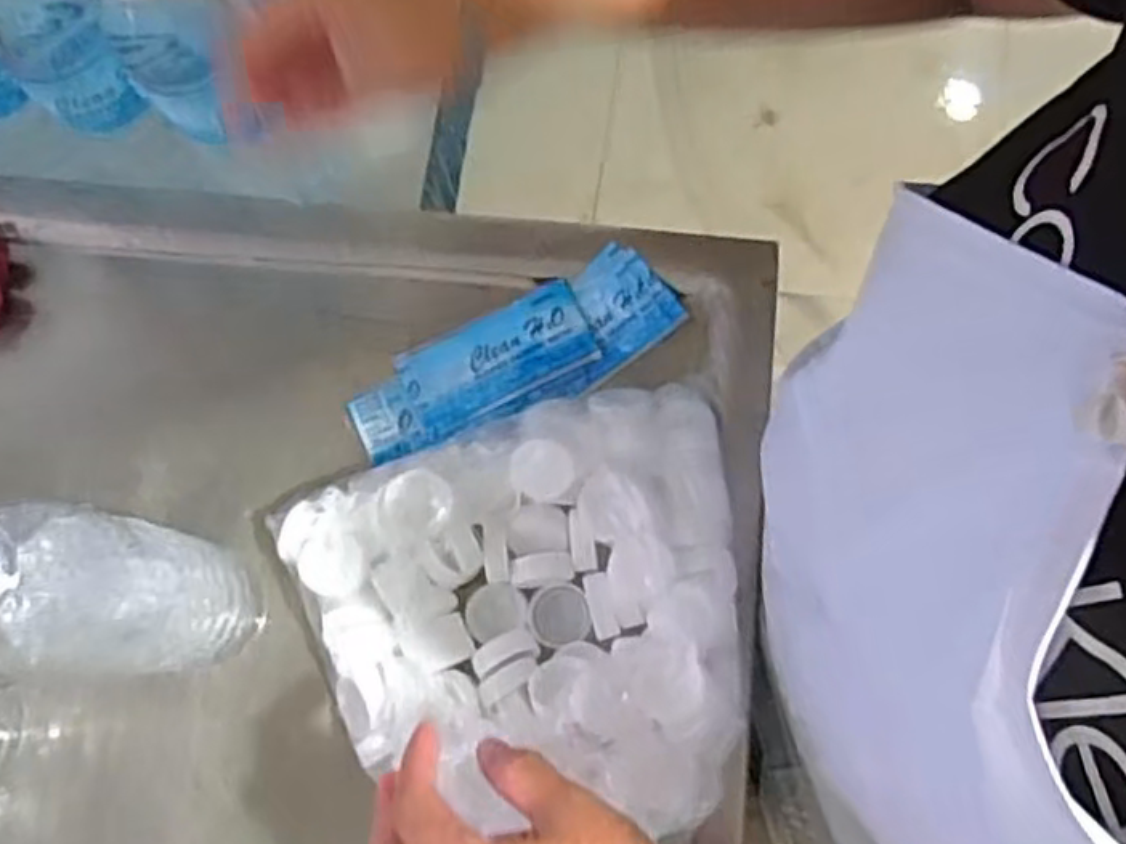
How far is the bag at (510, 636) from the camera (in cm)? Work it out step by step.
Endpoints: (277, 557), (734, 557)
Real span: about 21.7 cm
Span in the image = 734 - 277 = 457 px
Focal length: about 1030 px
Distance = focal length * real span / span in the image = 1030 * 21.7 / 457 = 48.9 cm
